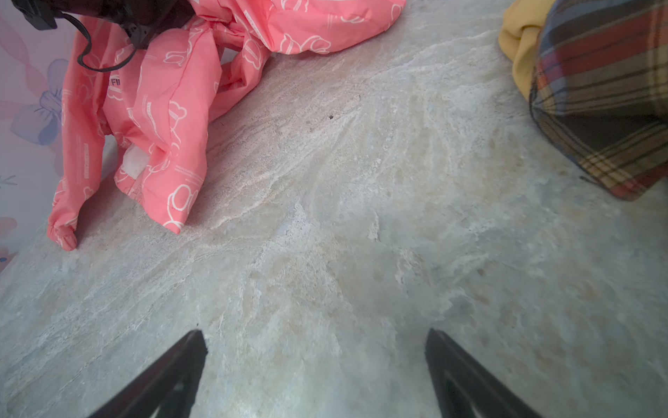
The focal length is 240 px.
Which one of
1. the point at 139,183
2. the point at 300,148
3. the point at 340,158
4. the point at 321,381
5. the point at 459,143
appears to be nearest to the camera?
the point at 321,381

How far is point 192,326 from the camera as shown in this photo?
0.707ft

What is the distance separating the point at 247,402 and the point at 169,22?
1.293 feet

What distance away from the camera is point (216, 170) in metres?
0.292

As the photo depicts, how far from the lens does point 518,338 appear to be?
0.157 metres

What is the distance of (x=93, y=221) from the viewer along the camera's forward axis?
1.056 feet

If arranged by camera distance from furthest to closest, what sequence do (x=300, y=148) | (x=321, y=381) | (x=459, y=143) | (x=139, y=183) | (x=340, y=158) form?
(x=139, y=183) → (x=300, y=148) → (x=340, y=158) → (x=459, y=143) → (x=321, y=381)

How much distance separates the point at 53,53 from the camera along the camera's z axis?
0.351m

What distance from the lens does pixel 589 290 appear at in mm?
159

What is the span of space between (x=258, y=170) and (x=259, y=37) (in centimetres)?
16.3

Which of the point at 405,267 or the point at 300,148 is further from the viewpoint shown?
the point at 300,148

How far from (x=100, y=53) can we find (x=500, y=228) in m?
0.485

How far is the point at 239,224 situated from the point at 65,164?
0.882 ft

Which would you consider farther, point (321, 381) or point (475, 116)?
point (475, 116)

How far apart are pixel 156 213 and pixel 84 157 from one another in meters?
0.170

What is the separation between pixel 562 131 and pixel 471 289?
13.4 centimetres

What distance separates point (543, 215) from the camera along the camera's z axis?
18.1 cm

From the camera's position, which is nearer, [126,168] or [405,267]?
[405,267]

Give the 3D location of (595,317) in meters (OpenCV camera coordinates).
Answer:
(0.154, 0.060, 0.153)

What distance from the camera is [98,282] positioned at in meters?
0.271

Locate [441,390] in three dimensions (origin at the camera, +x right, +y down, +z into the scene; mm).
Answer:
(38, 60, 87)

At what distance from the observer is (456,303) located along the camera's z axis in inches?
6.78

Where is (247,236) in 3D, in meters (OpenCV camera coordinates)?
(-0.091, 0.027, 0.240)
